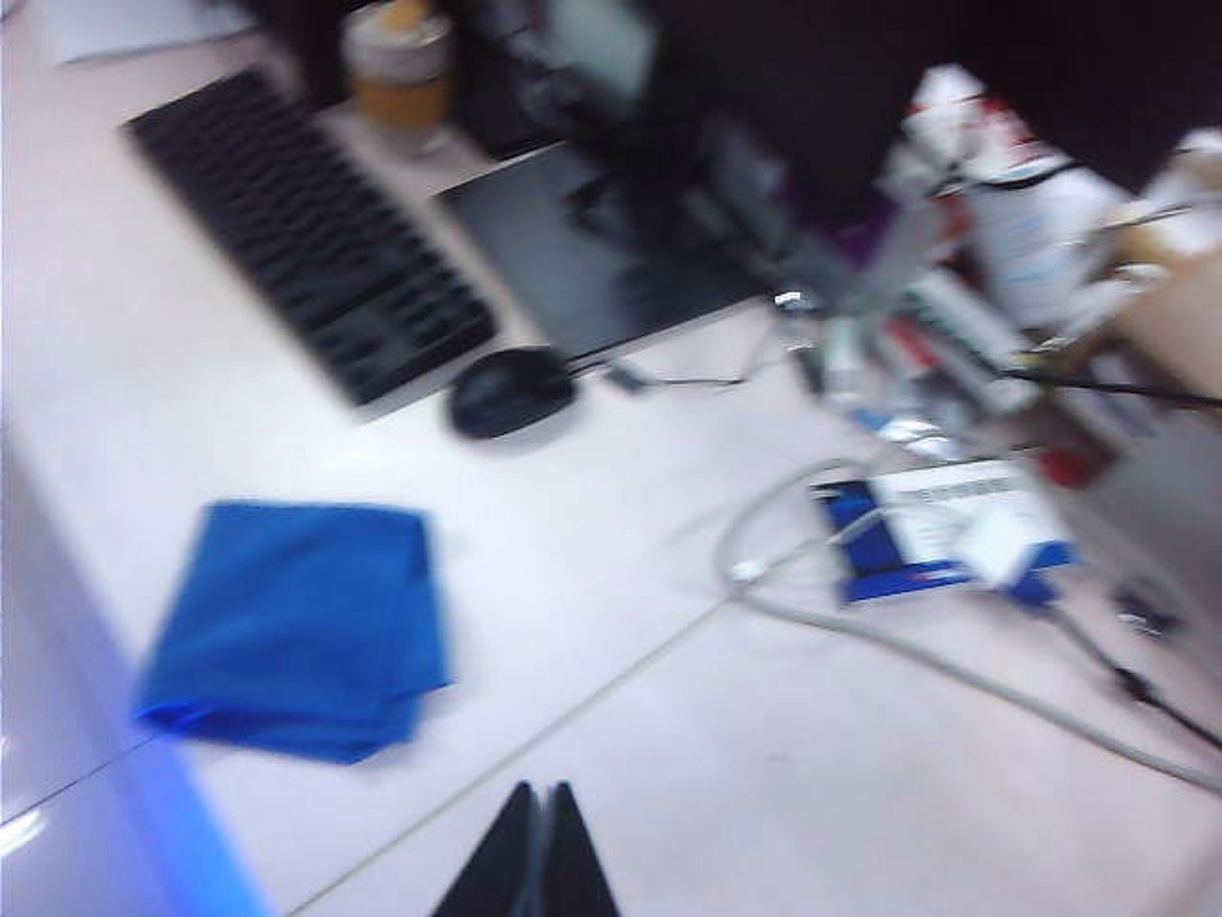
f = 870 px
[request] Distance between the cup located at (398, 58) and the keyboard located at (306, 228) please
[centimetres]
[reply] 16.7 centimetres
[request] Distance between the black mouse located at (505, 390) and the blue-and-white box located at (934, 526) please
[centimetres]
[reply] 34.0 centimetres
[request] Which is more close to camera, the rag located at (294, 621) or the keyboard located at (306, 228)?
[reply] The rag
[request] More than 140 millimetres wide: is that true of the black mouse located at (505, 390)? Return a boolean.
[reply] False
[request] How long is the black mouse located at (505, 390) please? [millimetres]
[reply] 104 millimetres
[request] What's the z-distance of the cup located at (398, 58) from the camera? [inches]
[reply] 29.0 inches
